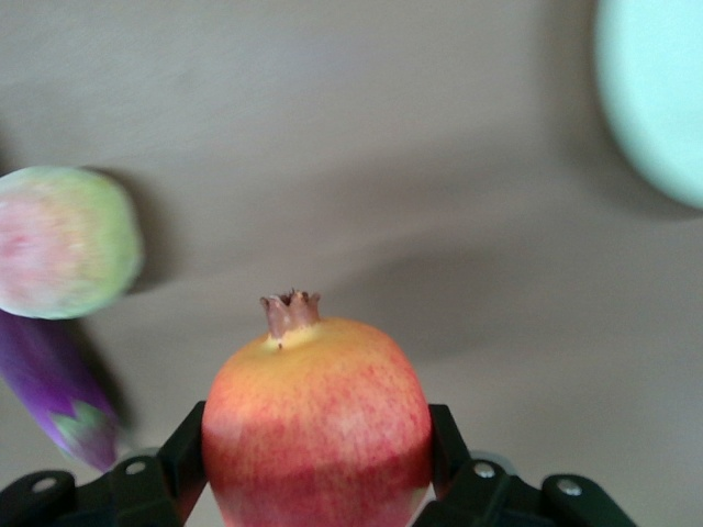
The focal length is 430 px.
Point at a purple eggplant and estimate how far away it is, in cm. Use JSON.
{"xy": [45, 370], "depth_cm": 24.7}
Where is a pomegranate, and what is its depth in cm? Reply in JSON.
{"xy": [315, 417], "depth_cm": 11.0}
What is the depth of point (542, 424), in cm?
31.6
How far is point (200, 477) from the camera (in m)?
0.14
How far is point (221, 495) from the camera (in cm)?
11.8
